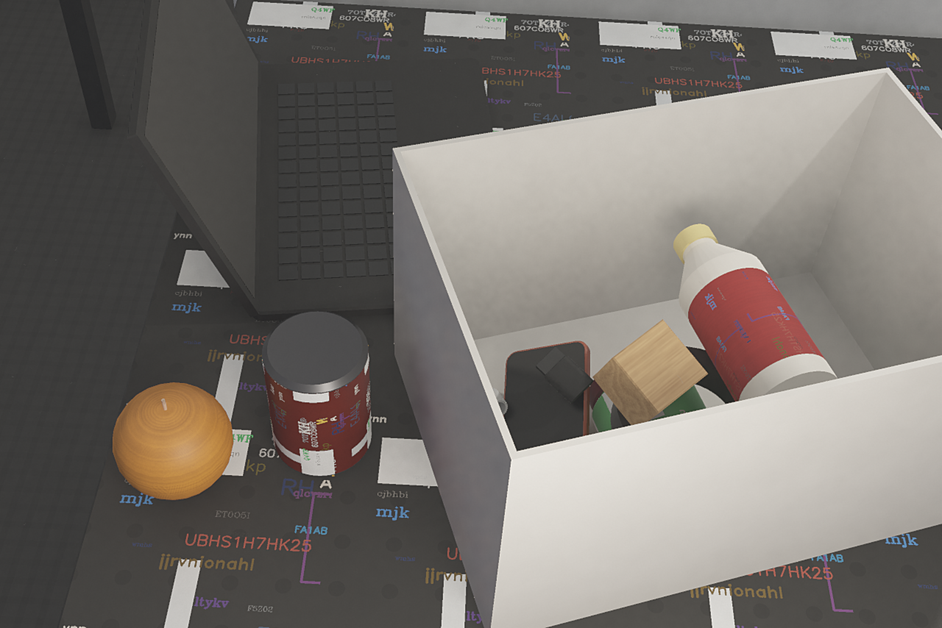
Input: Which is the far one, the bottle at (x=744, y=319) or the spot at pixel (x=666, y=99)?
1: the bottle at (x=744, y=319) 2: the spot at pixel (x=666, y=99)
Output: 2
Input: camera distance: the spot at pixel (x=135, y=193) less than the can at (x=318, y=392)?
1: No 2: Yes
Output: 1
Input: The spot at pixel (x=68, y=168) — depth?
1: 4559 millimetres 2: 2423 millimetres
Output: 2
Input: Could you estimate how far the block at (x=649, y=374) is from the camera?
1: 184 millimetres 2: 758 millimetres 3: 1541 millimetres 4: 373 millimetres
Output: 2
